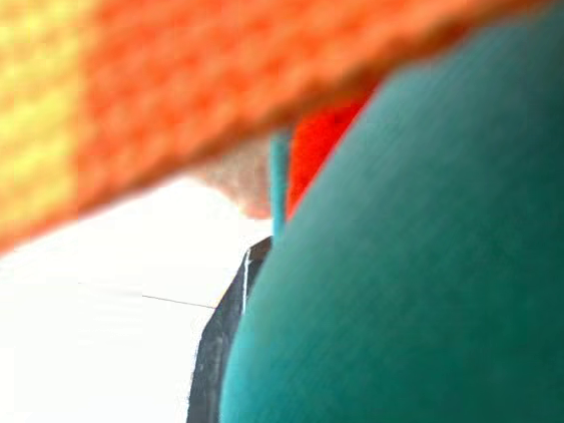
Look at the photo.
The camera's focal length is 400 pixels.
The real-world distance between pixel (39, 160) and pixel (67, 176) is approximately 0.5 cm.
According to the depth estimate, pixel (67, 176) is 5.4 cm from the camera.
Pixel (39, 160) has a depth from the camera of 5.5 cm.
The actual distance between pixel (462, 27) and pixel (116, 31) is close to 4.6 cm.
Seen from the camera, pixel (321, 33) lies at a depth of 4.2 cm.
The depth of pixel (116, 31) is 5.1 cm.
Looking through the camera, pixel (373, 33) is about 5.1 cm away.
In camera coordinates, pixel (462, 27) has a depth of 5.2 cm.
